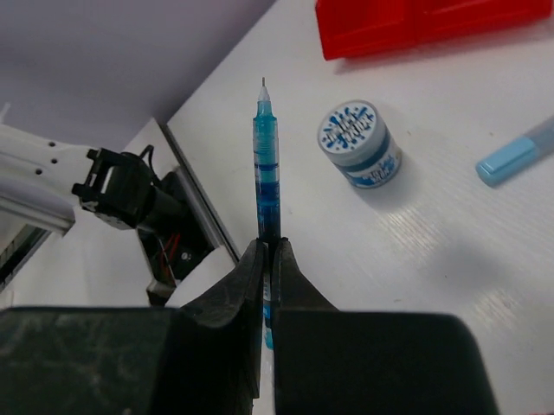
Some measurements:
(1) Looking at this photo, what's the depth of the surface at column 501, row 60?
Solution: 339 mm
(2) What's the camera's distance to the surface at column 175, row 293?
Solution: 446 mm
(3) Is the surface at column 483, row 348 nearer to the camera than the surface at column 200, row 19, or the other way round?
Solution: the surface at column 483, row 348
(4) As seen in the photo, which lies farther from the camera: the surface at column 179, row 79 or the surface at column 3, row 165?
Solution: the surface at column 179, row 79
